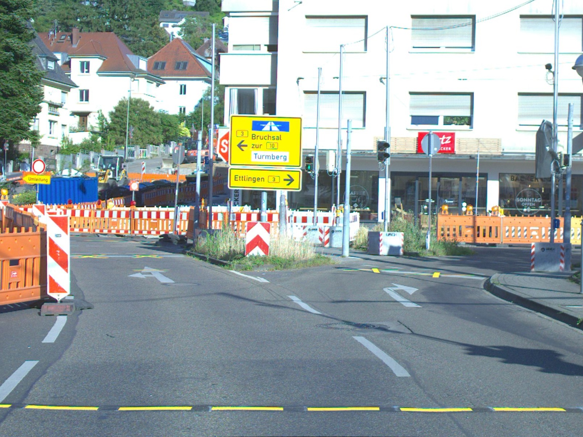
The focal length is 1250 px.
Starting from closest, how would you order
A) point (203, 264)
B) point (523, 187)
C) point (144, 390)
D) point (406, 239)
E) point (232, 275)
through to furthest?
point (144, 390), point (232, 275), point (203, 264), point (406, 239), point (523, 187)

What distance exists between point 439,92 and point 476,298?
29297 millimetres

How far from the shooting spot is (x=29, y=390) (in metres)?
9.81

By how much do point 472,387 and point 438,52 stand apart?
39.3 meters

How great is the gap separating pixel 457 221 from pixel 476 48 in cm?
928

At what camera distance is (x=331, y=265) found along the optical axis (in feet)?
92.6

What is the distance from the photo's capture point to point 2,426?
8.31m

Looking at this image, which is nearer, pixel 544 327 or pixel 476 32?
pixel 544 327

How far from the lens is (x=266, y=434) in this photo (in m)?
8.12

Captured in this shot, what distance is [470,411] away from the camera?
917 centimetres

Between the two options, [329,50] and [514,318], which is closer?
[514,318]

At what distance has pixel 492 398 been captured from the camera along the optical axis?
970 centimetres

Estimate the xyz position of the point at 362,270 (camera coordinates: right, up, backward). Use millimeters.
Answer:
(1519, -1102, -26792)

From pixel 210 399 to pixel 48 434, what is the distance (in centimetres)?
173

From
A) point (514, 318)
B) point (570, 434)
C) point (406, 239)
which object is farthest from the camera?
point (406, 239)

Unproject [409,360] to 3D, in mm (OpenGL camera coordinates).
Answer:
(1124, -1353, -11950)

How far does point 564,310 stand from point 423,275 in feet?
28.8

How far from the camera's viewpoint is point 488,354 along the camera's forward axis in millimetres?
12327

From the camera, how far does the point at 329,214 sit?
1798 inches

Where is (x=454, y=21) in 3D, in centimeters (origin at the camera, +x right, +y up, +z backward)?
(638, 766, -4870)

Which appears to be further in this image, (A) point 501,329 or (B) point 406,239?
(B) point 406,239

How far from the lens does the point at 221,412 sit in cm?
894

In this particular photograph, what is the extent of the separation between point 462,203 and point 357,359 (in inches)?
1629
